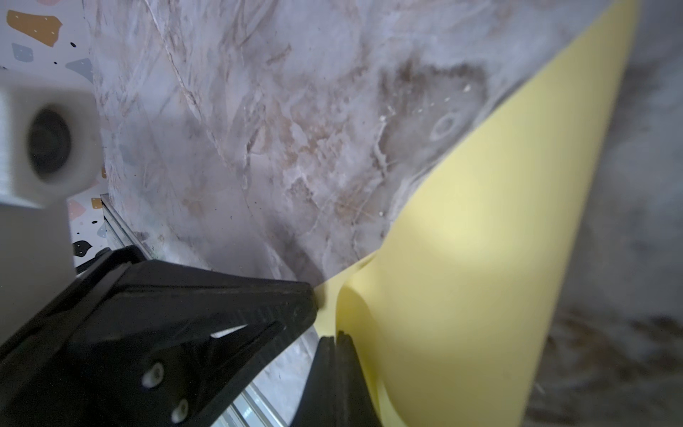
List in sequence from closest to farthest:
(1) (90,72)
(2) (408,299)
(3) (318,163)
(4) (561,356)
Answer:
1. (4) (561,356)
2. (2) (408,299)
3. (3) (318,163)
4. (1) (90,72)

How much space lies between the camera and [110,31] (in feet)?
0.92

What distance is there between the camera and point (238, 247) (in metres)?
0.16

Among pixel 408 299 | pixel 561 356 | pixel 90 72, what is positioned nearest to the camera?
pixel 561 356

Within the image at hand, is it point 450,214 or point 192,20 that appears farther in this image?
point 192,20

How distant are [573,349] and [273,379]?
156 mm

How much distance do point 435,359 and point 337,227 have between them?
58 millimetres

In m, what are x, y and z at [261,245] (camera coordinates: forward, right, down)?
(0.143, -0.045, 0.019)

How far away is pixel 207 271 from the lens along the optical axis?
0.11 m

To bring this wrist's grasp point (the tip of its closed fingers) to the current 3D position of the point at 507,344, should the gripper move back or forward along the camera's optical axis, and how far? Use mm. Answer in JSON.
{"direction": "back", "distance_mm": 26}

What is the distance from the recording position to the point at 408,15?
75 mm

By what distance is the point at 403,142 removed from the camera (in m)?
0.08

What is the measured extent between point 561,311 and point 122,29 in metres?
0.40

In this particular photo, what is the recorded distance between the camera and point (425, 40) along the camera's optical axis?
2.86 inches

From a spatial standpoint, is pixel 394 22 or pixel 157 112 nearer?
pixel 394 22

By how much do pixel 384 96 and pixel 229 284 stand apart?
0.09 metres

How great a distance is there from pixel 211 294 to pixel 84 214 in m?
0.57

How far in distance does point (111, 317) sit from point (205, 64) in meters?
0.14

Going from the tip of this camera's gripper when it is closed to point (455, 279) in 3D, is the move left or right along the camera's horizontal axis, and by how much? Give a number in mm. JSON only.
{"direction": "right", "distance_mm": 37}

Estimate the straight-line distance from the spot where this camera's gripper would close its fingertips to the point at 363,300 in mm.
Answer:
20

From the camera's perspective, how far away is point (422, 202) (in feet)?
0.26

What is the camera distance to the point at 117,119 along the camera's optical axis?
315 mm

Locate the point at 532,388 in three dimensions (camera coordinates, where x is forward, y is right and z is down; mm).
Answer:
(68, 56, 47)

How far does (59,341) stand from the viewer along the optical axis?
0.07m

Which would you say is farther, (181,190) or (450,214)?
(181,190)

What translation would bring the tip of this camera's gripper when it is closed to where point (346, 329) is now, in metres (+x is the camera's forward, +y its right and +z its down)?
(0.012, 0.004, -0.001)

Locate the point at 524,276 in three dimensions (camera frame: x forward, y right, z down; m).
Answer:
(0.064, 0.051, 0.016)
